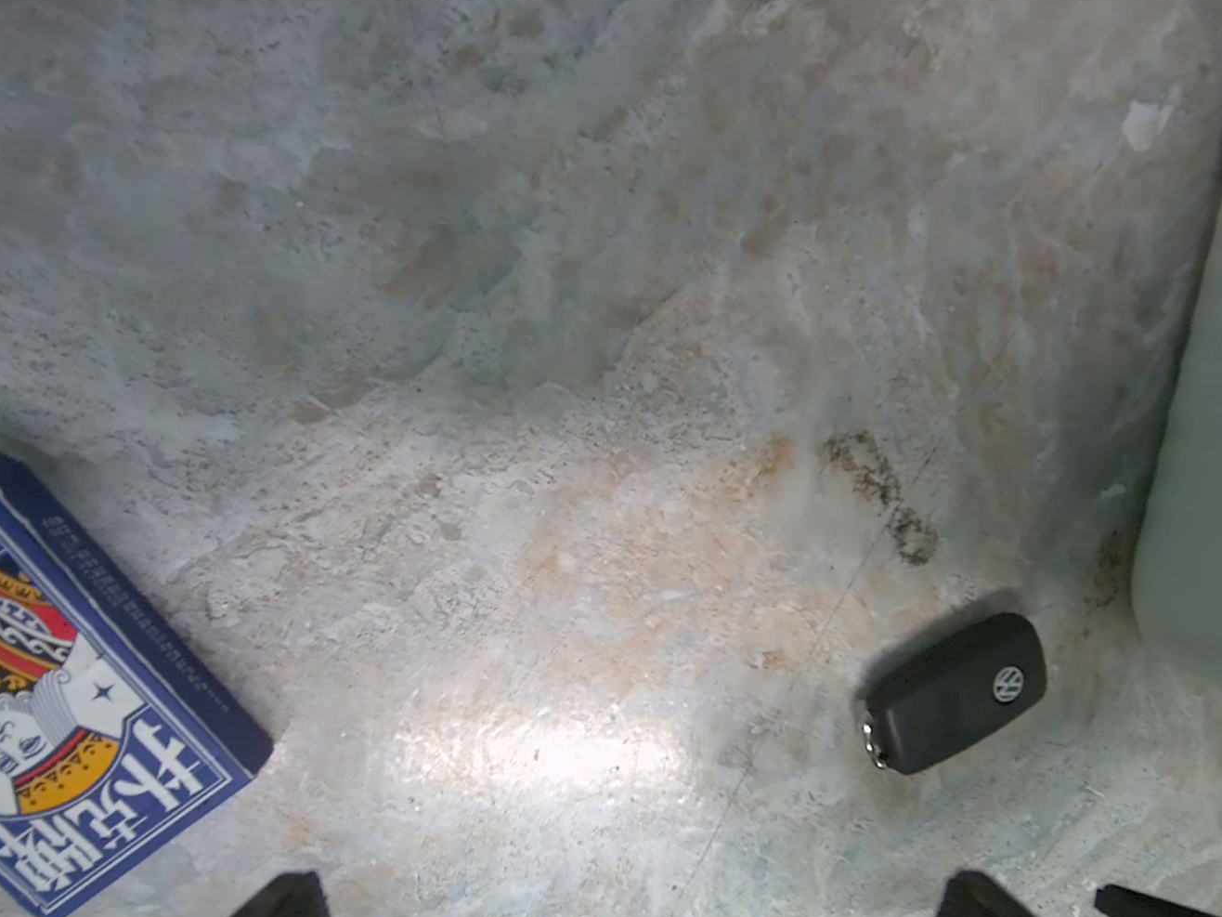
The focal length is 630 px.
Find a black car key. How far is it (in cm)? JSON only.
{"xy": [973, 681], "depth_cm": 20.7}
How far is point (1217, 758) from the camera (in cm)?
26.5
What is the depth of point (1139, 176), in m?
0.204
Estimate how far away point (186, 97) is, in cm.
14.4
